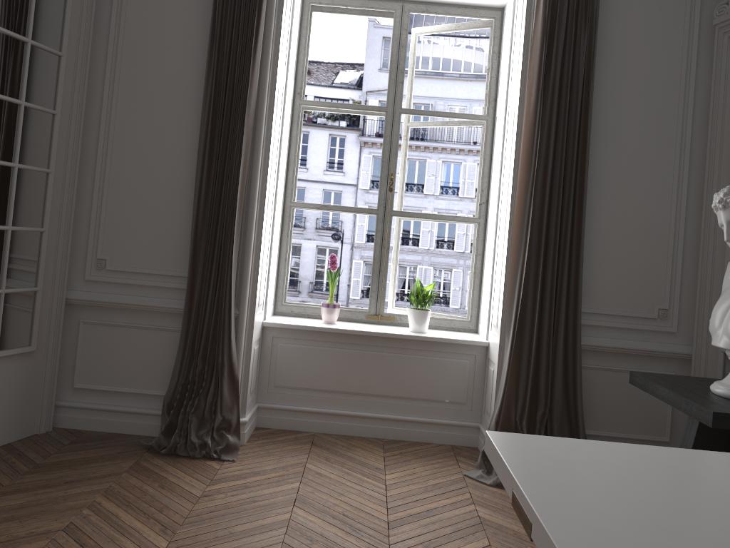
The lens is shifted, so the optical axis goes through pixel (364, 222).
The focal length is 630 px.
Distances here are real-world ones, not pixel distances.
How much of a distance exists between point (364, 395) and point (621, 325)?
5.46 ft

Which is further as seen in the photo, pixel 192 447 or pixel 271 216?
pixel 271 216

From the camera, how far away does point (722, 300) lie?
8.99 ft

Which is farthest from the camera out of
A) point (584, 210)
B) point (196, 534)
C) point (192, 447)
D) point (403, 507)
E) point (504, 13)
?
point (504, 13)

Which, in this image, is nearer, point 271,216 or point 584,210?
point 584,210

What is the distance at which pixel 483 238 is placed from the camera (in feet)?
14.7

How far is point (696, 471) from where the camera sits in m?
1.62

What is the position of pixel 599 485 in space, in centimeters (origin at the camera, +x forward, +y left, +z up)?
(146, -54, -61)

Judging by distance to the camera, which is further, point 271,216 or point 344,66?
point 344,66

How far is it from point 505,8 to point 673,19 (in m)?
1.13

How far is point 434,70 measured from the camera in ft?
24.3

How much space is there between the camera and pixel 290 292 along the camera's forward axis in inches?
286

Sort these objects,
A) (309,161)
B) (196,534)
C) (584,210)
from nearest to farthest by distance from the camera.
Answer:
(196,534), (584,210), (309,161)

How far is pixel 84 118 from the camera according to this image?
385 centimetres

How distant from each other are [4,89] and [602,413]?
3.77 meters

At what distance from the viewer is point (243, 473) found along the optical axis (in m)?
3.30

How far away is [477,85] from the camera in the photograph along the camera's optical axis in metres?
7.35

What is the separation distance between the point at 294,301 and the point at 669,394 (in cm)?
507

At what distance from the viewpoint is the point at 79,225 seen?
12.6ft

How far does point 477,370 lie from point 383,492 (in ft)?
3.91

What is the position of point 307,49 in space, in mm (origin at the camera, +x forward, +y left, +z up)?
(4668, 425, 1282)

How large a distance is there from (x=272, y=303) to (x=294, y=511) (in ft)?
5.65

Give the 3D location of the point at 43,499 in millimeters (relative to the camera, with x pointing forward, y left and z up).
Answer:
(2803, 1429, -1228)
